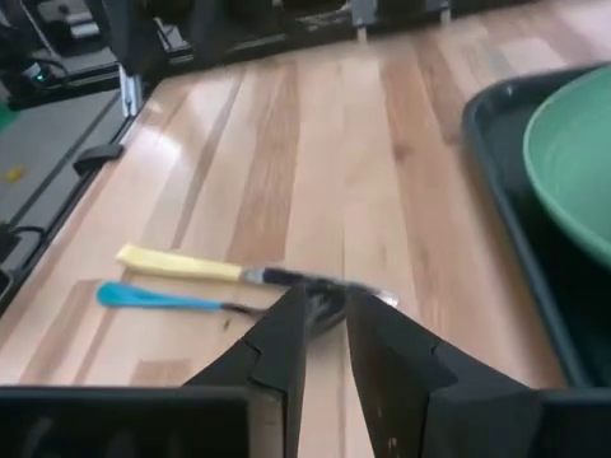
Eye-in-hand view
The distance from the camera to the spoon seen at <317, 295> is 24.3 cm.
